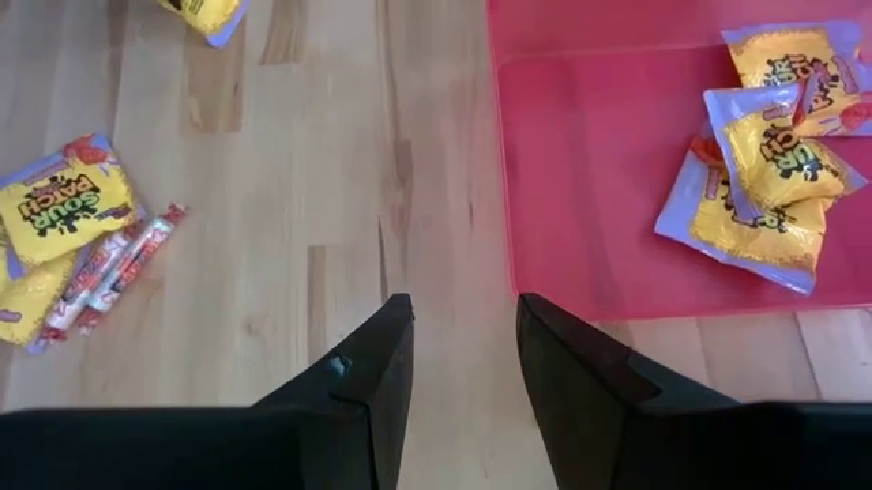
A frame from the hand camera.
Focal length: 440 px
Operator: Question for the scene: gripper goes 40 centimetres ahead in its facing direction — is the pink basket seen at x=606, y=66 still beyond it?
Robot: No.
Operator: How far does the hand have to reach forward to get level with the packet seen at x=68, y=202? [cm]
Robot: I'd say 15.5 centimetres.
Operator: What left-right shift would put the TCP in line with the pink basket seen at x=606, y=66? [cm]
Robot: 10.1 centimetres to the right.
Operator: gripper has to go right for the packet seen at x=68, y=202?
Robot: No.
